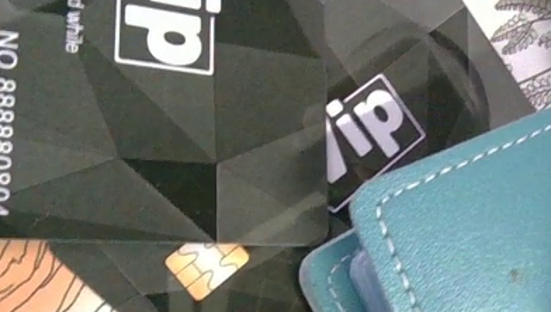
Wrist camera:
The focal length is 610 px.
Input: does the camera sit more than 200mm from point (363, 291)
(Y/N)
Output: N
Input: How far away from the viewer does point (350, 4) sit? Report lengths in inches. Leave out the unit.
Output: 4.7
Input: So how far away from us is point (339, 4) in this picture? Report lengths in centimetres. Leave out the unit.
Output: 11.8
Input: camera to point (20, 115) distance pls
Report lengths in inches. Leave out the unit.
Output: 3.8
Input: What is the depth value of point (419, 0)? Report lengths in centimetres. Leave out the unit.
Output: 12.4
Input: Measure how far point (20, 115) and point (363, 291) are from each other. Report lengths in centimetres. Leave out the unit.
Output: 5.6
